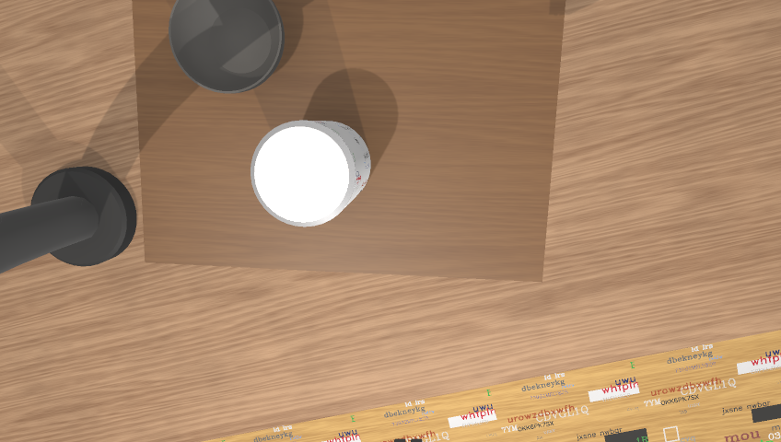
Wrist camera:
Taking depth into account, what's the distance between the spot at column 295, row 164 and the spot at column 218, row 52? about 16.1 cm
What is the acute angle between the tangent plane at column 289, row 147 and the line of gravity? about 90 degrees
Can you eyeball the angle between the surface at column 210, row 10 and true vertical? about 45 degrees
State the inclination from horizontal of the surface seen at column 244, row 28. about 0 degrees
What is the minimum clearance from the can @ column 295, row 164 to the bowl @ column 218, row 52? about 4.5 cm
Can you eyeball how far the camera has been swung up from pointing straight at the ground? about 11 degrees
